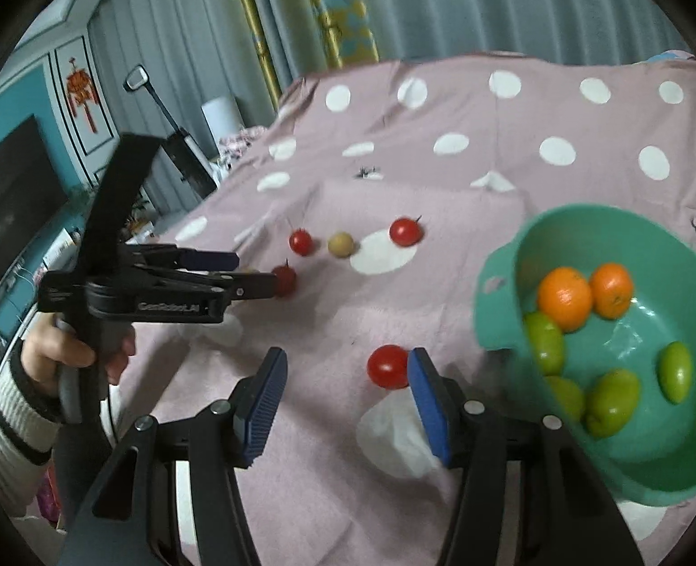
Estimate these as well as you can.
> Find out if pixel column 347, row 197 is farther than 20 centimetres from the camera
yes
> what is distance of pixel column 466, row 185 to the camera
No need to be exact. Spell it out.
thirty-three centimetres
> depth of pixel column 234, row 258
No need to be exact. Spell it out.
twenty-five centimetres
